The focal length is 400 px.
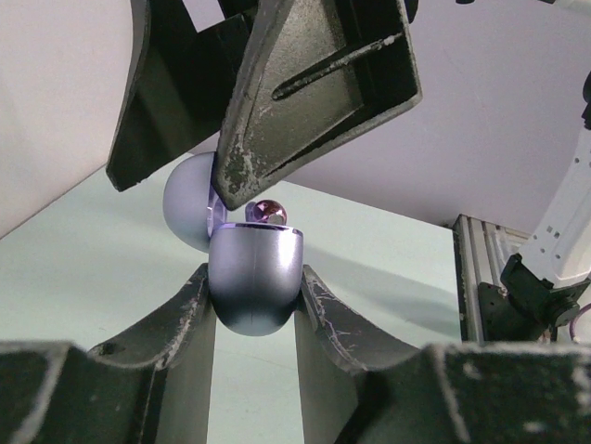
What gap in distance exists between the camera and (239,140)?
0.115 meters

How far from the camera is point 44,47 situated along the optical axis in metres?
0.575

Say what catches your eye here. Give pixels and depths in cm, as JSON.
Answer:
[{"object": "seated earbud", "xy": [268, 211], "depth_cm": 12.2}]

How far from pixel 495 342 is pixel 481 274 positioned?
0.163 meters

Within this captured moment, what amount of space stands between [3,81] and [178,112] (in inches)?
19.46

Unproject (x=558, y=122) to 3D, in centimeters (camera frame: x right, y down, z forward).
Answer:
(46.0, -17.6, 73.7)

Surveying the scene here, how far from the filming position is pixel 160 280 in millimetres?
576

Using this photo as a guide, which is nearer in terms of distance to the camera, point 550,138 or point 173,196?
point 173,196

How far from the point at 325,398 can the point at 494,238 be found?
2.905 ft

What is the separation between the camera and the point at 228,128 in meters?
0.116

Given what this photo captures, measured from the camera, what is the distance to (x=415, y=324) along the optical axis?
1.999 ft

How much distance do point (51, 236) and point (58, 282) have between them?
10.7cm

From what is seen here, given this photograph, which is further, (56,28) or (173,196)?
(56,28)

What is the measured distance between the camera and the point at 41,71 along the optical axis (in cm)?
57.8

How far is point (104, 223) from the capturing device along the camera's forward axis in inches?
25.65

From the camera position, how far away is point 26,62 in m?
0.550

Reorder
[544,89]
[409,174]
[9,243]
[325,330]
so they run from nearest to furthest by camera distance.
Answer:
1. [325,330]
2. [9,243]
3. [544,89]
4. [409,174]

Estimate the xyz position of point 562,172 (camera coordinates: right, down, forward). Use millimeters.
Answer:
(496, -93, 782)
